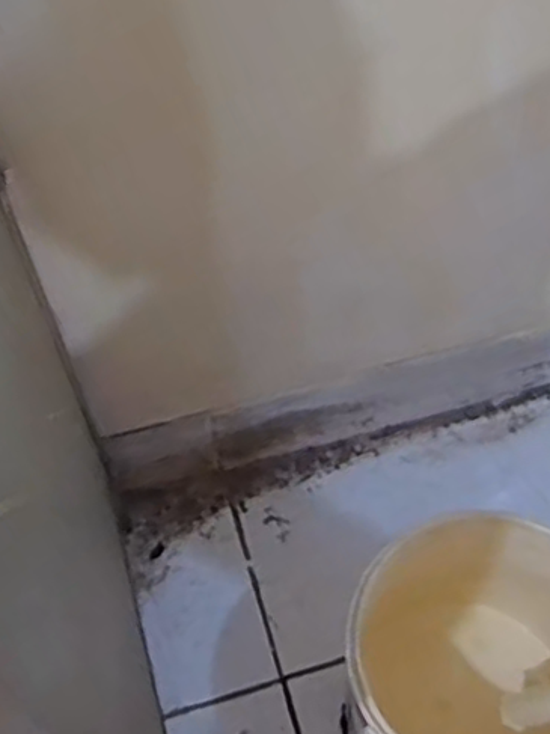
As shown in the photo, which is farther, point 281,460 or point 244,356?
point 281,460

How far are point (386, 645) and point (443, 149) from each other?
0.368 m

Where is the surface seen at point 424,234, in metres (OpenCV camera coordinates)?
(0.109, -0.096, 0.641)

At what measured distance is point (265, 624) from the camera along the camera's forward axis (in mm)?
756

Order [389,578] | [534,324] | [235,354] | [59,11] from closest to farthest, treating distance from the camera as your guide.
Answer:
[59,11]
[389,578]
[235,354]
[534,324]

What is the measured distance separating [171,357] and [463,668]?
1.087 ft

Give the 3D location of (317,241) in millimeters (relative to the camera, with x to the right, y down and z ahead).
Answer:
(29, -86, 607)

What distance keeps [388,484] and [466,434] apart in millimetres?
98

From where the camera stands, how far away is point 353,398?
0.803 meters

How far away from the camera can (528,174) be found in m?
0.628

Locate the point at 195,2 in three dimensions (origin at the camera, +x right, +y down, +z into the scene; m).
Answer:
(-0.040, -0.182, 0.447)

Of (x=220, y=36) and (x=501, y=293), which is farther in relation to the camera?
(x=501, y=293)

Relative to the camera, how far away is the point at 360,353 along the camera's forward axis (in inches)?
29.62

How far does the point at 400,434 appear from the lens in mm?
867

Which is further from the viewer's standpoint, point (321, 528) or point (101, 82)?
point (321, 528)

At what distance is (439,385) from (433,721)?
12.18 inches

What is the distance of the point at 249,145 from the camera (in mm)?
536

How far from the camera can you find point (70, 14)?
1.431 ft

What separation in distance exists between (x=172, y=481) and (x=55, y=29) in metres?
0.488

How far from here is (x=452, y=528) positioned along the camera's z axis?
23.91 inches

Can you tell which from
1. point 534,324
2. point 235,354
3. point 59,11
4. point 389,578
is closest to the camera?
point 59,11

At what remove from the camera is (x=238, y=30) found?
470mm

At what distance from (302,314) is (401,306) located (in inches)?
3.45
